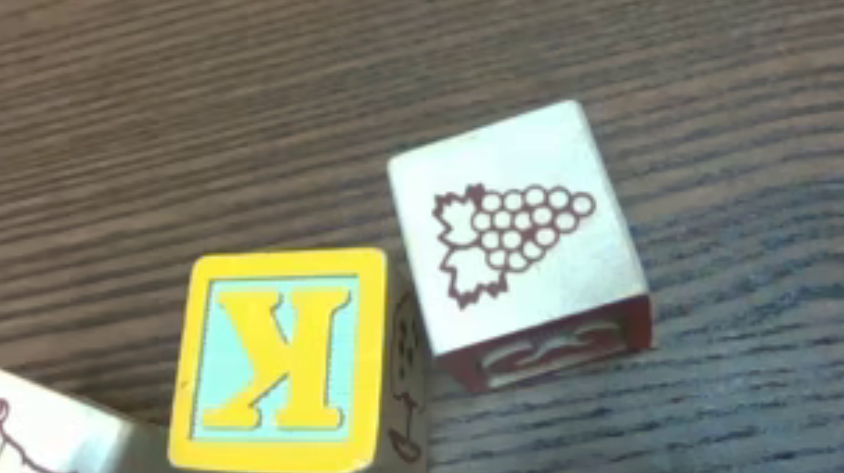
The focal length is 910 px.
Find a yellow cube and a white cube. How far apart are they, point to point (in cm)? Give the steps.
Yellow cube: at (299, 399), depth: about 12.0 cm
White cube: at (516, 232), depth: about 12.3 cm
Gap across the image: about 3.7 cm
Depth gap = 12.3 - 12.0 = 0.3 cm
Distance = sqrt(gap across the image^2 + depth gap^2) = sqrt(3.7^2 + 0.3^2) = 3.7 cm
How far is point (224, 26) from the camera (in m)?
0.187
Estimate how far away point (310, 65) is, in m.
0.179
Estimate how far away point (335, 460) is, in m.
0.115
